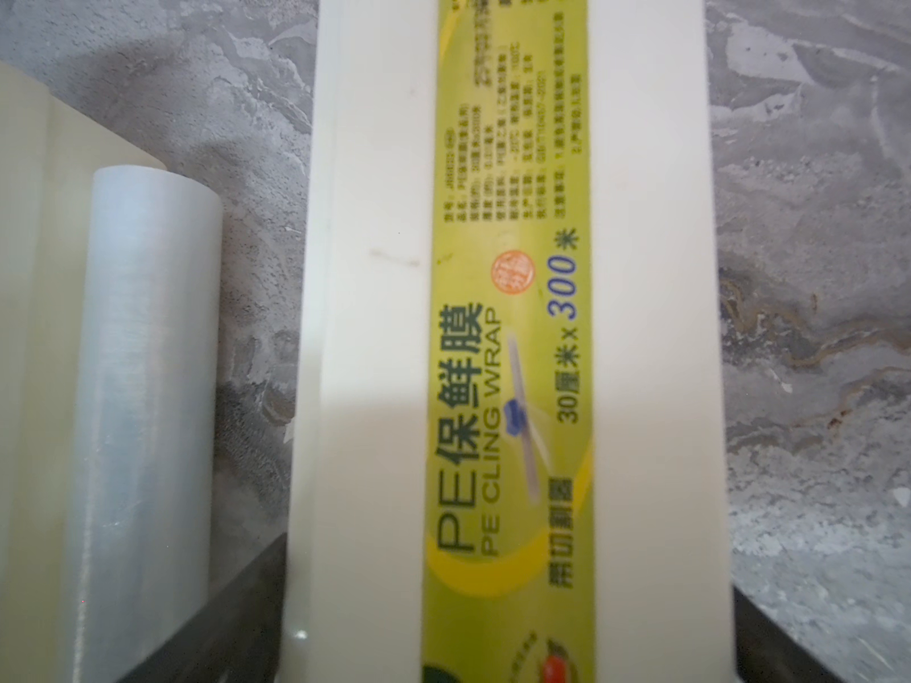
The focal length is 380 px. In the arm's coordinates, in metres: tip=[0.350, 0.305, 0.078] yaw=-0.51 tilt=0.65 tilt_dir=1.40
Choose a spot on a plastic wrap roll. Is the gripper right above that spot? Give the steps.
Plastic wrap roll: at (142, 444)
Where the gripper would land: (481, 554)
Gap right in the image ≈ -0.148 m
Gap up in the image ≈ 0.016 m
Image right, in the arm's axes = (cos(yaw), sin(yaw)) = (cos(-0.51), sin(-0.51)) = (0.873, -0.488)
Image up, in the arm's axes = (-sin(yaw), cos(yaw)) = (0.488, 0.873)
Move = gap right * image right + gap up * image up = -0.148 * (0.873, -0.488) + 0.016 * (0.488, 0.873) = (-0.121, 0.086) m
New position = tip + move = (0.350, 0.305) + (-0.121, 0.086) = (0.229, 0.391) m
Distance to move = sqrt((-0.121)^2 + 0.086^2) = 0.148 m
Lined up (within 0.02 m)? 0.148 >= 0.02, so no
